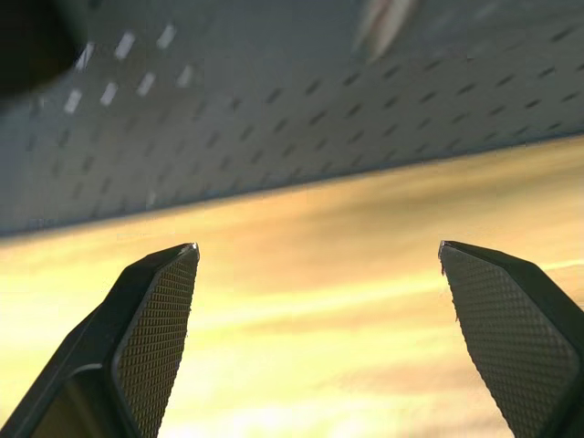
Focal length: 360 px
From the look of it, the spot at pixel (473, 201) is 24.4 centimeters from the camera.
The range from the camera to the spot at pixel (519, 372) is 7.0 centimeters.
In camera coordinates, the spot at pixel (418, 88) has a depth of 22.3 centimeters.
